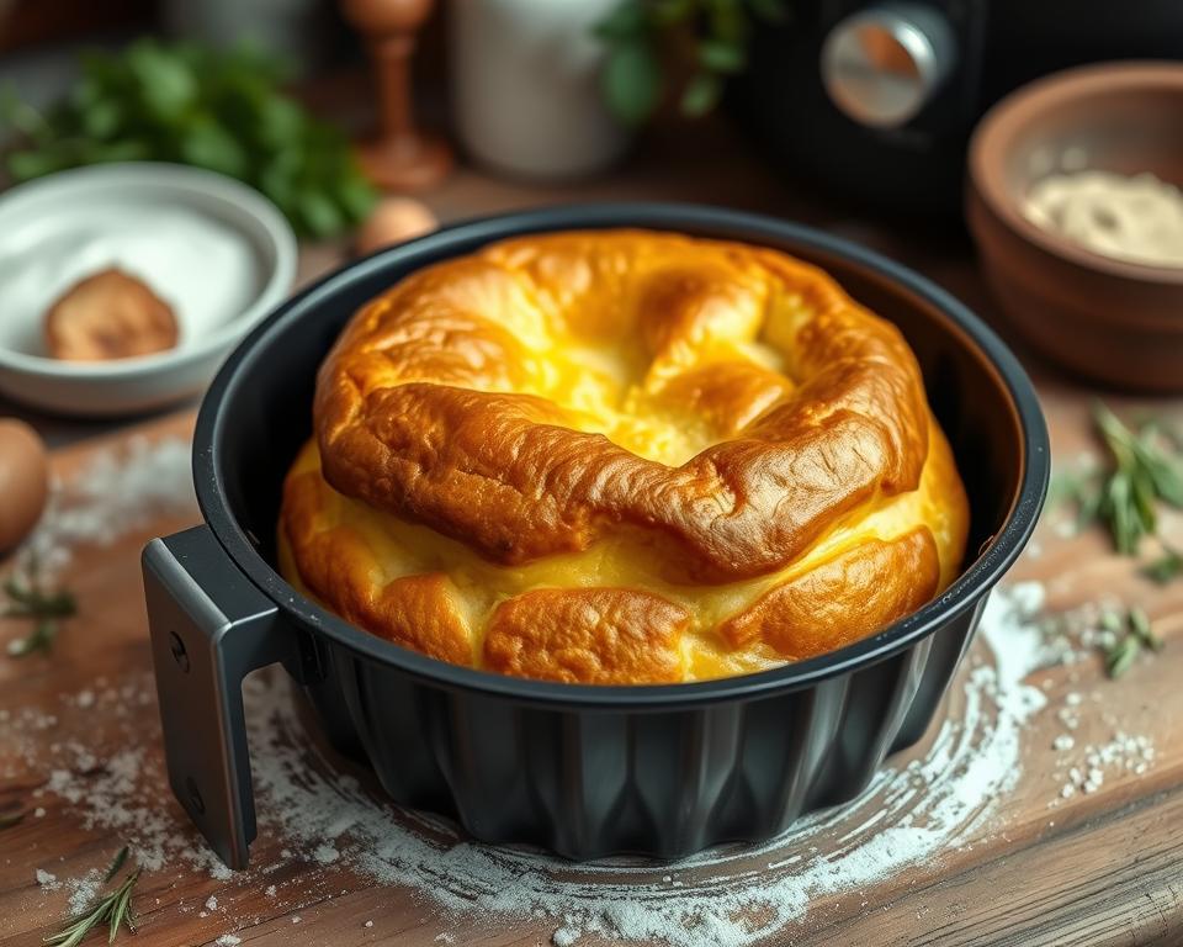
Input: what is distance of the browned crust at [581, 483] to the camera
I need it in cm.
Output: approximately 59.2 cm
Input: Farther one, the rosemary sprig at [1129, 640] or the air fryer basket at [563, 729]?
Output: the rosemary sprig
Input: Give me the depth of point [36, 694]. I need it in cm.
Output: approximately 68.2 cm
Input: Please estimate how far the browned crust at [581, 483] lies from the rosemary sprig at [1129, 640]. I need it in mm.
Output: approximately 198 mm
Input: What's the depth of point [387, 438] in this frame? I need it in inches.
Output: approximately 24.1 in
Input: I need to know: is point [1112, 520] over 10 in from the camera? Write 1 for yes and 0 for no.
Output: 1
